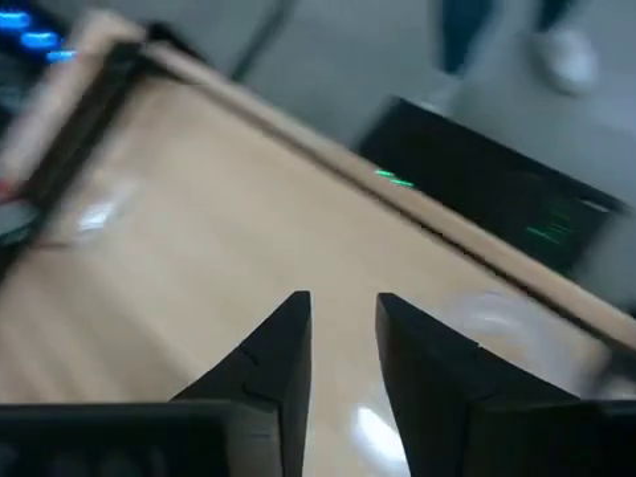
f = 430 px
The estimated depth of the surface at (188, 316) from the camera is 532 mm.
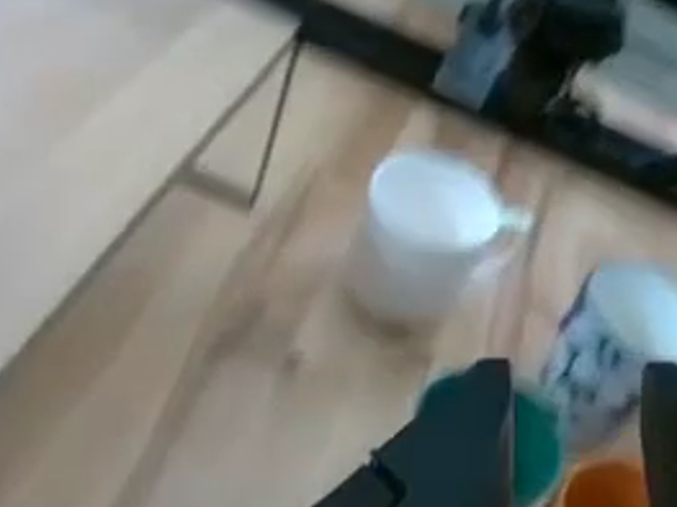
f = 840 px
The estimated depth of the flowered grey-white mug at (631, 335) from the camera is 505 mm.
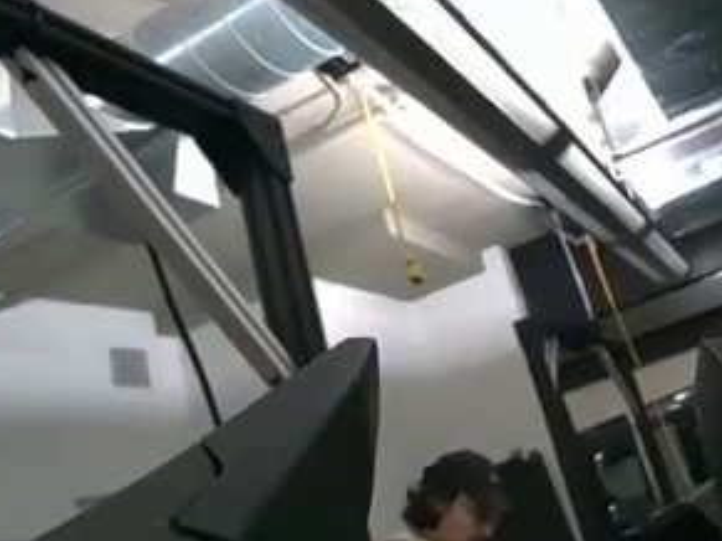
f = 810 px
The estimated depth of the surface at (594, 169) from the camera is 2635 mm.
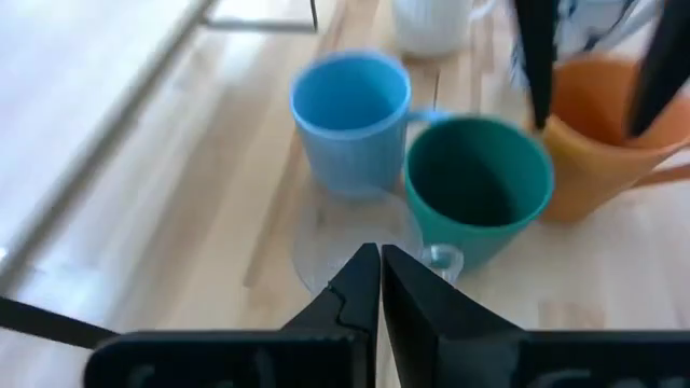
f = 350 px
The estimated depth of the light blue mug at (350, 120) from the camera is 342 mm.
